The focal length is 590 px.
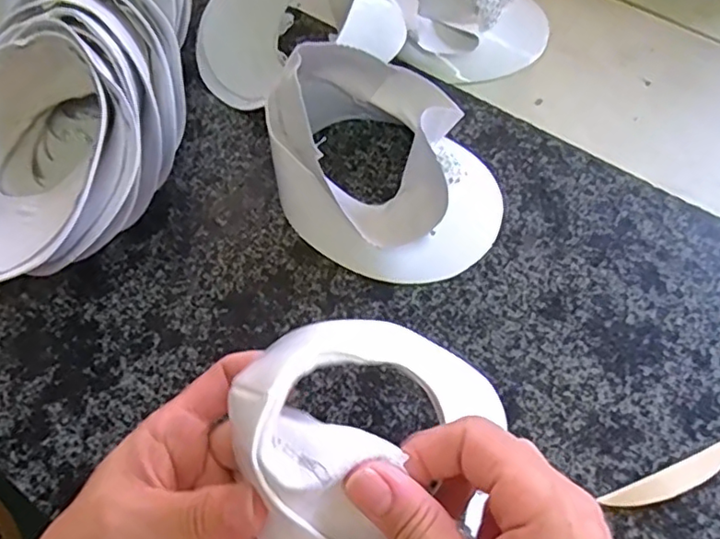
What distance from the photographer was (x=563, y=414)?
329 mm

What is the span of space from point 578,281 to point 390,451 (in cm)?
19.9

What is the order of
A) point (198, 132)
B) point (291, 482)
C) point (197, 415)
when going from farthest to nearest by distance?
1. point (198, 132)
2. point (197, 415)
3. point (291, 482)

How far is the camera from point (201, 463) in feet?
0.827

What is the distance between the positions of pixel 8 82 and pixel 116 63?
0.067 meters

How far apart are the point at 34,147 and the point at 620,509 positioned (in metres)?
0.419

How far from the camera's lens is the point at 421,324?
36.0 cm

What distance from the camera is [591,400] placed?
13.07 inches

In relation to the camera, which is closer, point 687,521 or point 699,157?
point 687,521

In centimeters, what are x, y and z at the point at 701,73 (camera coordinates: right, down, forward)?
(26.6, -15.3, 46.2)

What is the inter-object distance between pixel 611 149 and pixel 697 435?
0.211 m

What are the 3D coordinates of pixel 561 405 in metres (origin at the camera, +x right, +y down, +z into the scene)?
(0.113, 0.076, 0.332)

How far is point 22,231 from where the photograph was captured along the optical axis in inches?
12.56

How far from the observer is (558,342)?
349 mm

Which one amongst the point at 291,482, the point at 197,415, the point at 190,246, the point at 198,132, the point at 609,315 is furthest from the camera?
the point at 198,132

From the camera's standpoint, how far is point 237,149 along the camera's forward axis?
0.428 metres

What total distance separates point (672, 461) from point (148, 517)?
0.261 m

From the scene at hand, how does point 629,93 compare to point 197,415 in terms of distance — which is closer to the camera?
point 197,415

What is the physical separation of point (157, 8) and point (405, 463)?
1.180ft

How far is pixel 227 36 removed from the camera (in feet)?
1.515

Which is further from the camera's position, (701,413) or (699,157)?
(699,157)

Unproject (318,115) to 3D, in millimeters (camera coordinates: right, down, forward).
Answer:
(-29, -108, 414)

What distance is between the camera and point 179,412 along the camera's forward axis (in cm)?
25.5
